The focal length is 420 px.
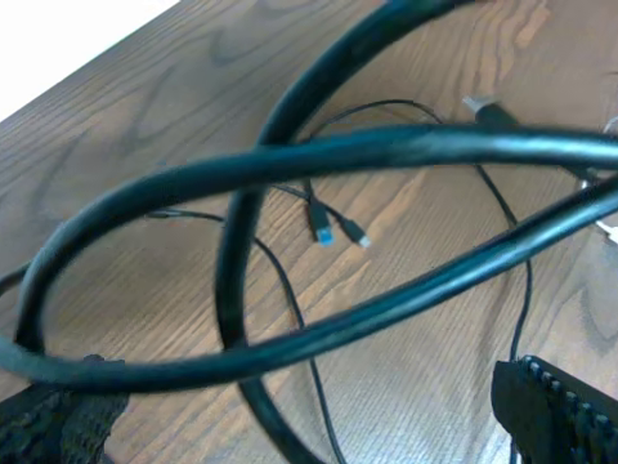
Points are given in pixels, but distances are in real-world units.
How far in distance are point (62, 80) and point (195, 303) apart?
0.270 meters

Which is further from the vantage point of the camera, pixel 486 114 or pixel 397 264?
pixel 486 114

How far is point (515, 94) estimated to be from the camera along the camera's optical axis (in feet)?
1.608

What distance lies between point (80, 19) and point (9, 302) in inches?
10.48

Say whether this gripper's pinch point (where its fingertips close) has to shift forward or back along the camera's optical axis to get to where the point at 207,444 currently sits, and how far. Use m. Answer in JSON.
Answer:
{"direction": "forward", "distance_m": 0.208}

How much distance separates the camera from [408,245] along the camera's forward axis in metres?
0.391

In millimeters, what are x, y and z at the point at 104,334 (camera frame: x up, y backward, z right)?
(-80, -325, -159)

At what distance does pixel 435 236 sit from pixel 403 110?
0.151 metres

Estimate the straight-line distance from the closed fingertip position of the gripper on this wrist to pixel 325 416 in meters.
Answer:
0.251

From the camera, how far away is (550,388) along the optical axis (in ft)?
0.258

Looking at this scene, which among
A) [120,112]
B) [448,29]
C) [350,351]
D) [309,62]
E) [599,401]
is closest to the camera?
[599,401]

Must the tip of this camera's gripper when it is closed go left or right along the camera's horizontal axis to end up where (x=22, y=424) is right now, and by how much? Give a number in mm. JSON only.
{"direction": "left", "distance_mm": 43}

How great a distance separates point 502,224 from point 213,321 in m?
0.292

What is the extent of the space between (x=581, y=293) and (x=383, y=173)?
8.73 inches

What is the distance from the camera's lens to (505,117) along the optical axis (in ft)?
1.553

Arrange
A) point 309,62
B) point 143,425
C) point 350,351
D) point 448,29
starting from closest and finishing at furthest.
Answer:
point 143,425 < point 350,351 < point 309,62 < point 448,29

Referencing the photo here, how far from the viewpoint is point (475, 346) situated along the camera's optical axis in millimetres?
360

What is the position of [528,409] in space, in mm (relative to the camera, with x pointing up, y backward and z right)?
(-36, -83, 44)

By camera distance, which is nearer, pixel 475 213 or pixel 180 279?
pixel 180 279

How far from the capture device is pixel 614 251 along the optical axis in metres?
0.418

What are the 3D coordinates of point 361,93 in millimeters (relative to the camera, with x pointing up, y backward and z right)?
(152, -460, 58)

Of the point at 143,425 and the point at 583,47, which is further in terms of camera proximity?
the point at 583,47

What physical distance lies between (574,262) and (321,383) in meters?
0.279

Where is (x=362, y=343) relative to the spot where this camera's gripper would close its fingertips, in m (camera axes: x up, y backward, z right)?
(-0.059, -0.253, 0.045)

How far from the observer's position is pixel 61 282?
0.337 meters

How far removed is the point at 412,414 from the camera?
0.330 meters

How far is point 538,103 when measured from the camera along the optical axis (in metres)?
0.489
